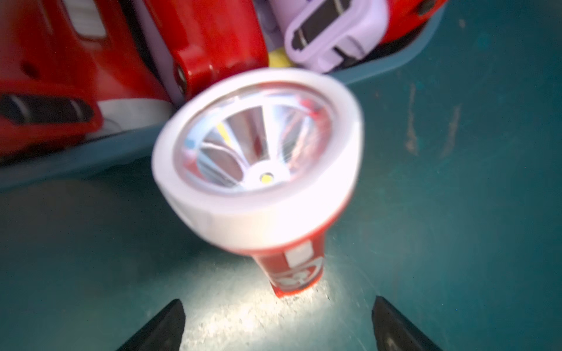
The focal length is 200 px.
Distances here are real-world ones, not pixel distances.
From the spot at (482,224) to the spot at (314,310) it is 7.3 inches.
Of the spot at (50,279) and the spot at (482,224), the camera is closer to the spot at (50,279).
Seen from the camera, of the spot at (466,198) and the spot at (239,314) the further one is the spot at (466,198).
The actual distance between the spot at (150,276) and the spot at (239,314) is close to 2.5 inches.
Seen from the camera, the spot at (150,276) lies at a depth of 5.0 inches.
The distance between the lens and the spot at (507,26) is 7.5 inches.
